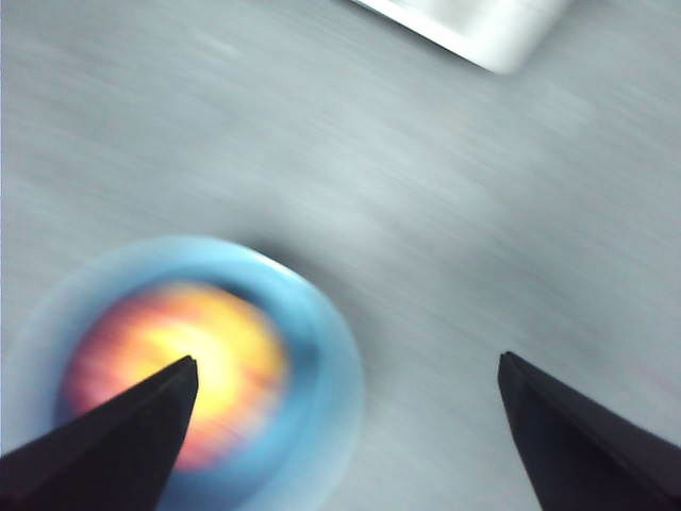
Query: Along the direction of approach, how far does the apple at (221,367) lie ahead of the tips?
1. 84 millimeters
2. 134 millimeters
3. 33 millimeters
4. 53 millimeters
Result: 4
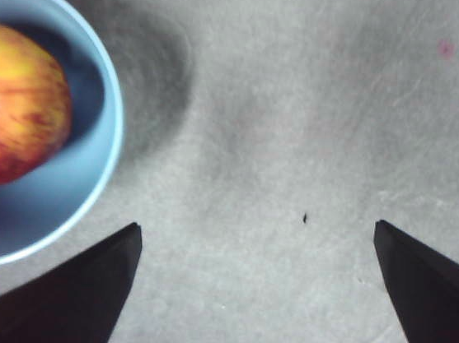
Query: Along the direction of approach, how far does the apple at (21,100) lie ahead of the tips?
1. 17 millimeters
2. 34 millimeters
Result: 2
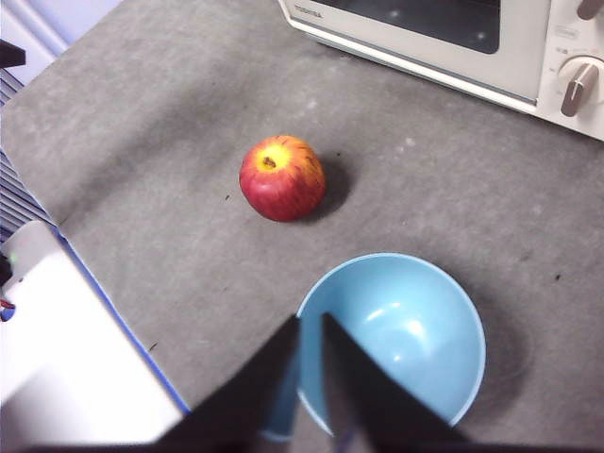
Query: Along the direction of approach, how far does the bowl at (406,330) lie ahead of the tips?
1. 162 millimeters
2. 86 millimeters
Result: 1
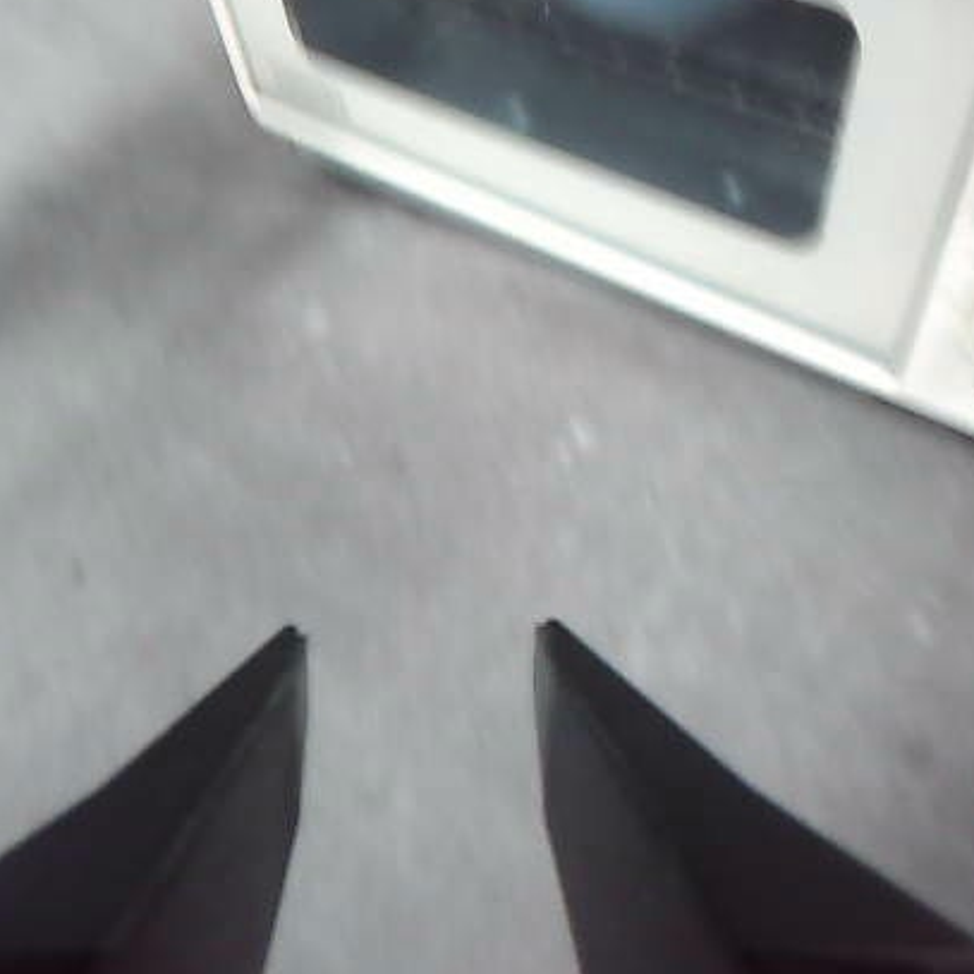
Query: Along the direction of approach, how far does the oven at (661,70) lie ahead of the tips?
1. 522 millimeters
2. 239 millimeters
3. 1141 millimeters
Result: 2
